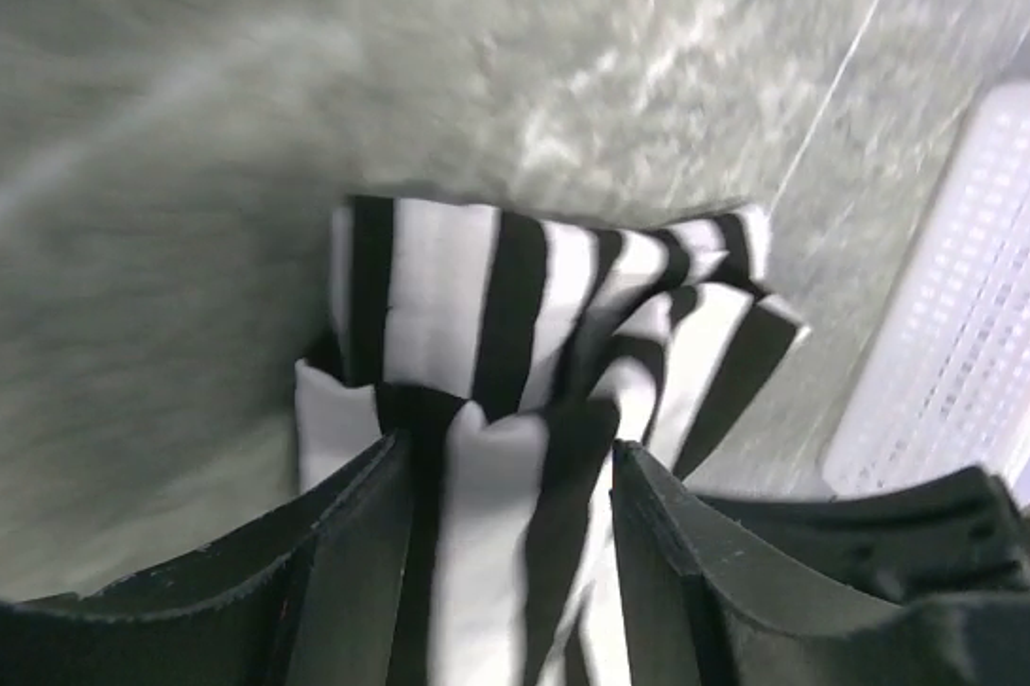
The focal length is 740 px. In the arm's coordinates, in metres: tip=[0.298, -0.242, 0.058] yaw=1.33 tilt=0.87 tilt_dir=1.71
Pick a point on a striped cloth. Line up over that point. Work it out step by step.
Striped cloth: at (520, 341)
Going straight down, the gripper lands at: (508, 449)
Error right in the picture ≈ 0.024 m
Error up in the picture ≈ 0.006 m
Picture right, in the arm's axes = (cos(yaw), sin(yaw)) = (cos(1.33), sin(1.33)) = (0.238, 0.971)
Picture up, in the arm's axes = (-sin(yaw), cos(yaw)) = (-0.971, 0.238)
Move = error right · picture right + error up · picture up = 0.024 · (0.238, 0.971) + 0.006 · (-0.971, 0.238) = (0.000, 0.025) m
Target = tip + move = (0.298, -0.242) + (0.000, 0.025) = (0.298, -0.217) m
Distance to move = √(0.000² + 0.025²) = 0.025 m
Already lined up (within 0.02 m)? 0.025 ≥ 0.02, so no
